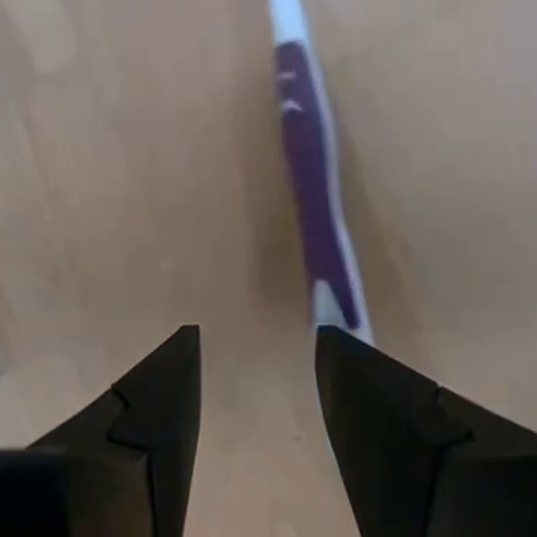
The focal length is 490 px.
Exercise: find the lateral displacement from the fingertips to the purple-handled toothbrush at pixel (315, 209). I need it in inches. Probably 0.4 inches to the right.
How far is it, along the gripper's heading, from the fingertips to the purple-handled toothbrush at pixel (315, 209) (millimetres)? Around 11 millimetres to go.
